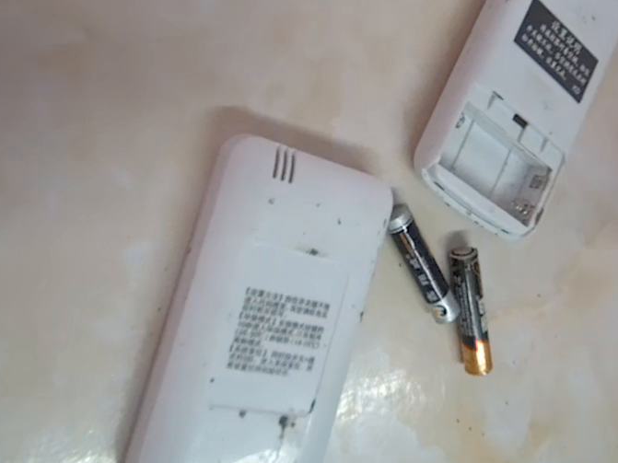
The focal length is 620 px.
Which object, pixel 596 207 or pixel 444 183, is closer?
pixel 444 183

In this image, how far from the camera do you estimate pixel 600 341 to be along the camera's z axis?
25.6cm

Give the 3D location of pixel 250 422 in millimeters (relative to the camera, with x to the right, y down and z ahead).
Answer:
(-14, 48, 181)

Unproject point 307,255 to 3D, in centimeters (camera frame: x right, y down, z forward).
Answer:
(0.1, 0.5, 17.8)

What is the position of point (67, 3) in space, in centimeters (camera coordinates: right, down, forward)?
(-5.9, -5.4, 15.9)

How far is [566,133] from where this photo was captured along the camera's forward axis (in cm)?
20.5

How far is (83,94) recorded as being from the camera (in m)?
0.164

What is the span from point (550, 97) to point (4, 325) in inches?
6.76

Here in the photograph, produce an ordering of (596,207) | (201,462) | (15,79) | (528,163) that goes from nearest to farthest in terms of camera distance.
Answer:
(15,79) < (201,462) < (528,163) < (596,207)

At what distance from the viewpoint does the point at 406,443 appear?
22.5 centimetres

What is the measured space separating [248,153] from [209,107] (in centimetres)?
1.8

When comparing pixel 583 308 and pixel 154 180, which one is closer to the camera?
pixel 154 180

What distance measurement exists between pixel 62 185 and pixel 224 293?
0.158ft

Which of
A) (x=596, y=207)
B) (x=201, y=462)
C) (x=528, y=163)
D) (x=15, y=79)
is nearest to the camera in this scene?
(x=15, y=79)

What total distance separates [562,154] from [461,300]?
0.198 ft

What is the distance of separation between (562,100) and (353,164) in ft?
0.252

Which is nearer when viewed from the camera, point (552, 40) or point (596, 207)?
point (552, 40)

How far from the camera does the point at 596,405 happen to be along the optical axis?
26.1cm

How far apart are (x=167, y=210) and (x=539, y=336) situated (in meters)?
0.151

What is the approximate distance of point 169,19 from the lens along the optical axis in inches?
6.62

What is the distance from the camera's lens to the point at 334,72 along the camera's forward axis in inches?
7.41

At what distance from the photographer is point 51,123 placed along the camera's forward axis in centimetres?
16.3

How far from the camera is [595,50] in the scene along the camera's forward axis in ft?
0.669
